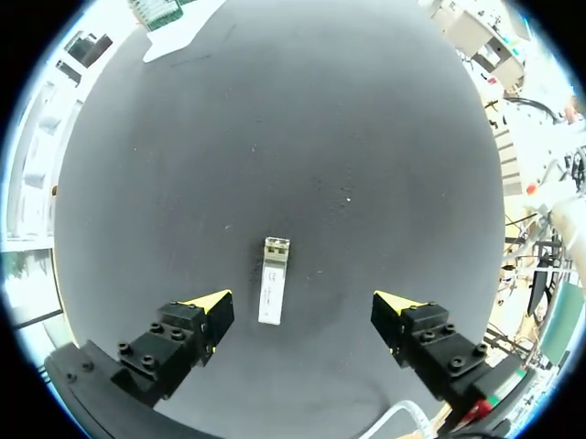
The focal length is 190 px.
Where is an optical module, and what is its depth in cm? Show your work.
Pixel: (272, 293)
Edge pixels: (261, 279), (285, 282)
Size in pixels = sqrt((285 - 261)^2 + (282 - 279)^2) = 24 px
True size: about 1.5 cm
Distance from the camera = focal length * true size / size in pixels = 190 * 1.5 / 24 = 11.9 cm
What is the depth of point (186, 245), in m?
0.119
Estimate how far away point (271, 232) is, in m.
0.122
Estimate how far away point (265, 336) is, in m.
0.119
